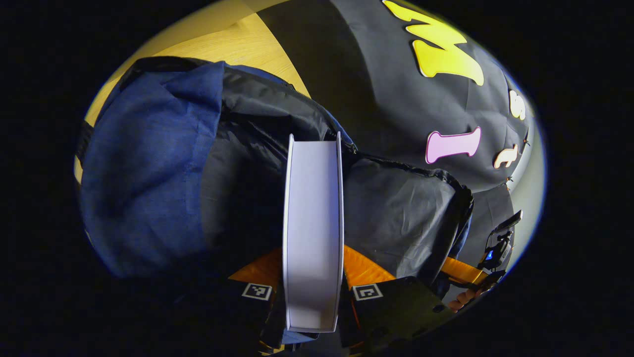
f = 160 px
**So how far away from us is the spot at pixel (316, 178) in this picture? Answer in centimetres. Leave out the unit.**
10.8

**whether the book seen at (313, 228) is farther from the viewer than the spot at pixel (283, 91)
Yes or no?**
no

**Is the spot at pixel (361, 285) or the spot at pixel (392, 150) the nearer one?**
spot at pixel (361, 285)

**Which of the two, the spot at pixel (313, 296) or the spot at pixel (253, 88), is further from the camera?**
spot at pixel (253, 88)

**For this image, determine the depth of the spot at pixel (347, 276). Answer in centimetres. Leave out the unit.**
8.2

